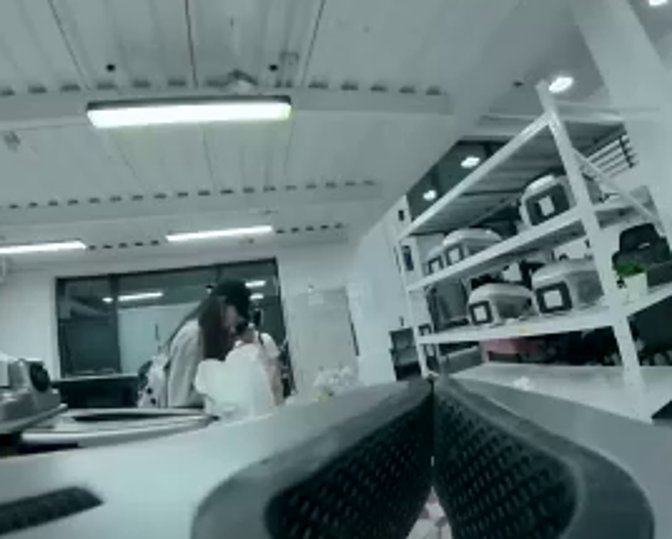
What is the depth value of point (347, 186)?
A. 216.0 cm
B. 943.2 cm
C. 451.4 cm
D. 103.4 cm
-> C. 451.4 cm
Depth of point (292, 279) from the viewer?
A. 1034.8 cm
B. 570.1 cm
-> B. 570.1 cm
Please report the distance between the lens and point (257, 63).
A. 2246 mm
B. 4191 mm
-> A. 2246 mm
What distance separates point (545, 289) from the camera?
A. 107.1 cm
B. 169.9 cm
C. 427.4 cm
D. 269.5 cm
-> B. 169.9 cm
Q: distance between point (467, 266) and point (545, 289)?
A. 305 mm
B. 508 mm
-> B. 508 mm
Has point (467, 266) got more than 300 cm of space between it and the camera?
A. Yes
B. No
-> B. No
